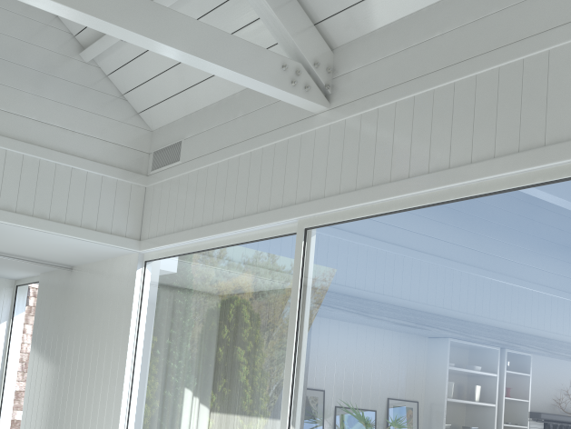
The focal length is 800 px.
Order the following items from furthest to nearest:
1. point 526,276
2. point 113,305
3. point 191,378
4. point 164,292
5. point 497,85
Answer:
point 113,305, point 164,292, point 191,378, point 497,85, point 526,276

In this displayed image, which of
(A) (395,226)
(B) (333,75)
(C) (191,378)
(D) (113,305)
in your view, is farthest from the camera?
(D) (113,305)

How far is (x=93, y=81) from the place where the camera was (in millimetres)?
6639

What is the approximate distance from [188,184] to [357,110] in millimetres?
1866

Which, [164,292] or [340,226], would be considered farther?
[164,292]

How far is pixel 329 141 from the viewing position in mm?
5025

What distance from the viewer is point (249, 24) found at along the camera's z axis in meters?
5.43

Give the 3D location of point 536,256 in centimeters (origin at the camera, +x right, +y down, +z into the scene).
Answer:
(113, 20, 372)

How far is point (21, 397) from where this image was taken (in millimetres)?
9256

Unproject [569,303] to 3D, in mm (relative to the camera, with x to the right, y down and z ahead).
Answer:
(1225, 387, 3529)

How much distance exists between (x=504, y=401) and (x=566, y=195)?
0.96 m

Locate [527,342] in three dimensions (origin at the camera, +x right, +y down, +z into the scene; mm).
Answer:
(1088, 576, 3639)

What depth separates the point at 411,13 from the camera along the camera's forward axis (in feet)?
15.4

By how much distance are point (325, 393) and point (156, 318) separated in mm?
2199

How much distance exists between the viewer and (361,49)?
496 cm

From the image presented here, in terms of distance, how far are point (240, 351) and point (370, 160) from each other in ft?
5.33

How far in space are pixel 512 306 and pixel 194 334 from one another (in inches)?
109

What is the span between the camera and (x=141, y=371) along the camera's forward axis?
638 cm

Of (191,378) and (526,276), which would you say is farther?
(191,378)

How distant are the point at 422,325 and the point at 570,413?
36.6 inches

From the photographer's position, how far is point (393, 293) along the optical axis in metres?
4.35

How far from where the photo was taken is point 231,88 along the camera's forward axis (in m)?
5.98

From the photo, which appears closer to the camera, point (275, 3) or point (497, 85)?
point (497, 85)
